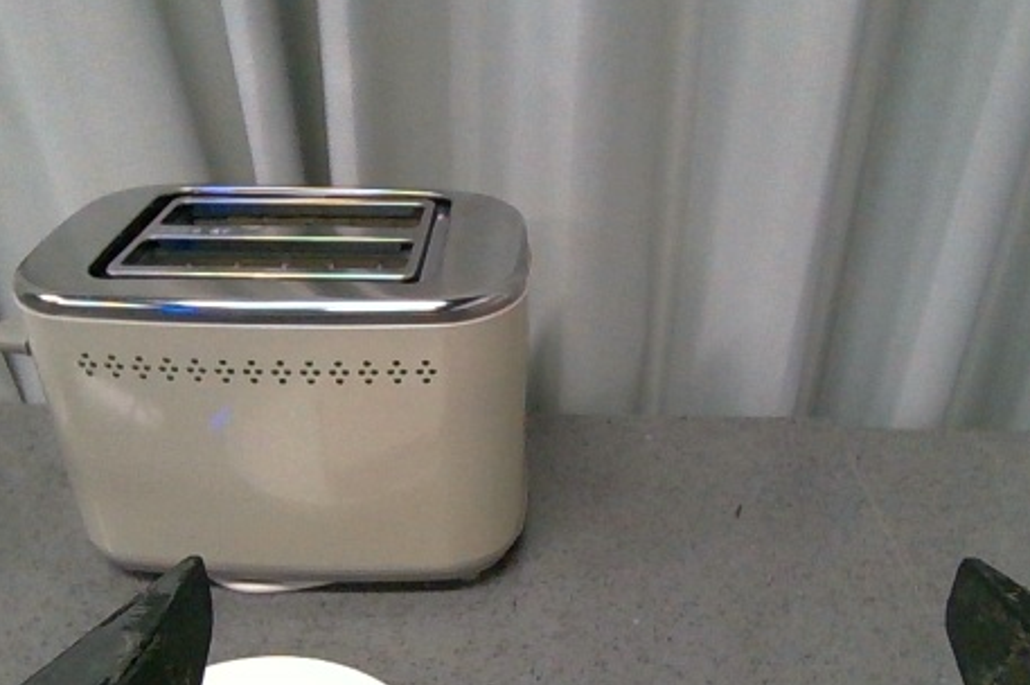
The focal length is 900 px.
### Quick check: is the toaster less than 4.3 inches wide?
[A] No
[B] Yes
A

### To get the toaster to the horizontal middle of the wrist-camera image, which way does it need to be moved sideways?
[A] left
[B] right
B

